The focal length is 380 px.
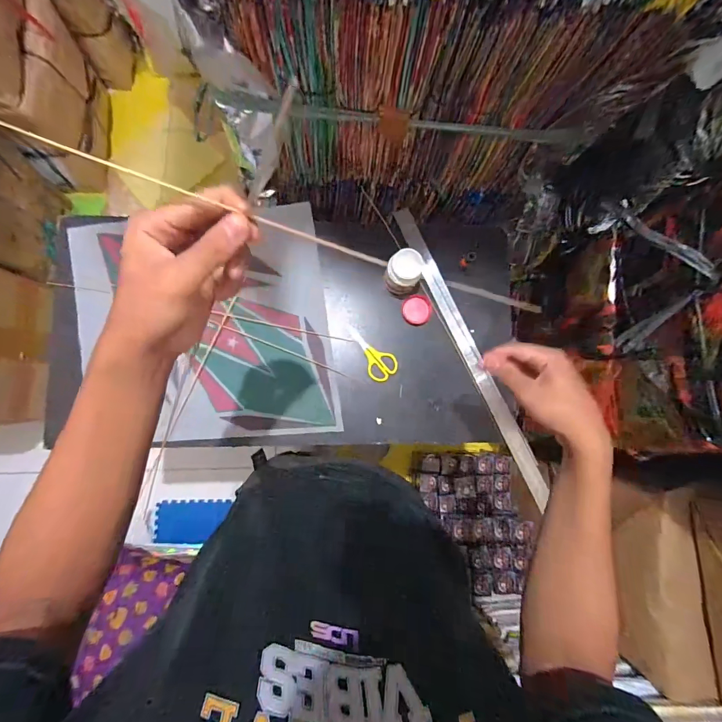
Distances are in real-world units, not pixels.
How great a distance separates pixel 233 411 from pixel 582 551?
52.1 centimetres

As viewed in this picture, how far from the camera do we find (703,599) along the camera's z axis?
2.254 ft

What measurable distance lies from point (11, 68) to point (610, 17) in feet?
4.671

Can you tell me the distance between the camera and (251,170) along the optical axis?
0.695 m

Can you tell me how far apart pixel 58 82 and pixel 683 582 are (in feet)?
6.506

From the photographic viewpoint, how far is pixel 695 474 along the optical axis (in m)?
0.683

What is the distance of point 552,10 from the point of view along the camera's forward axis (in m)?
0.406

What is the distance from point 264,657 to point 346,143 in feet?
2.261

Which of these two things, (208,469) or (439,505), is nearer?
(439,505)

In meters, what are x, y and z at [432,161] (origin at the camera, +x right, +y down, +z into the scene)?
(0.128, -0.360, 0.681)

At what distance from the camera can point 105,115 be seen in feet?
4.740

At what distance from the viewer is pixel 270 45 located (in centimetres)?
45.9

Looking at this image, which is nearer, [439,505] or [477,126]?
[477,126]

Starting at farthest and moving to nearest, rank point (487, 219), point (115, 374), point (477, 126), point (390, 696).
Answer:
point (487, 219)
point (477, 126)
point (115, 374)
point (390, 696)

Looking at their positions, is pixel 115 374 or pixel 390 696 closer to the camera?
pixel 390 696

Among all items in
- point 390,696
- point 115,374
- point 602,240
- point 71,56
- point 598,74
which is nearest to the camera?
point 390,696

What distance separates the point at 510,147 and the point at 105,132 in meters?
1.504

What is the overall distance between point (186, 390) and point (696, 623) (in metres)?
0.998

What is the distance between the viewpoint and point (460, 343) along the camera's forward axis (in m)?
0.678

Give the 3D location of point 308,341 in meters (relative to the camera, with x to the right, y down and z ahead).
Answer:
(-0.093, -0.034, 0.669)

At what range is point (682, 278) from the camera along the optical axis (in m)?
0.506

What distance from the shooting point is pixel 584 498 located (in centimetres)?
36.4

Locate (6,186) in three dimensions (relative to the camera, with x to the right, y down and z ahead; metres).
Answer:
(-0.964, -0.475, 1.031)
